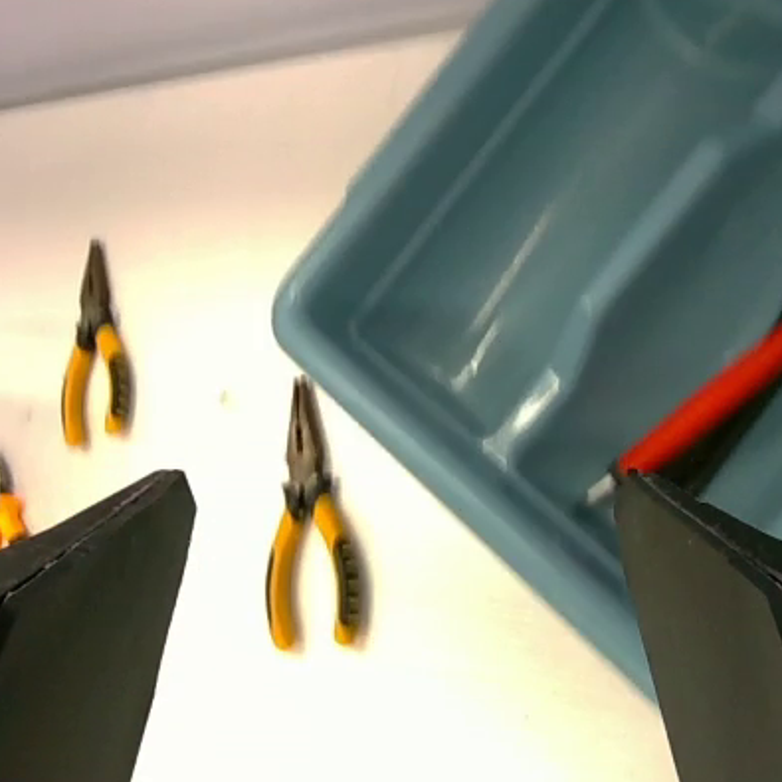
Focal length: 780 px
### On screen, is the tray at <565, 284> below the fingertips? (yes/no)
No.

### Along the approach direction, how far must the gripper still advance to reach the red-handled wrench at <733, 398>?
143 mm.

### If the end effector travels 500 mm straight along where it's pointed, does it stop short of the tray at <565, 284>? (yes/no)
No.

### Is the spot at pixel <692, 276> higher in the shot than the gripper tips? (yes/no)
Yes.

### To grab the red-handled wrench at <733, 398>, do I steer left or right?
Right.

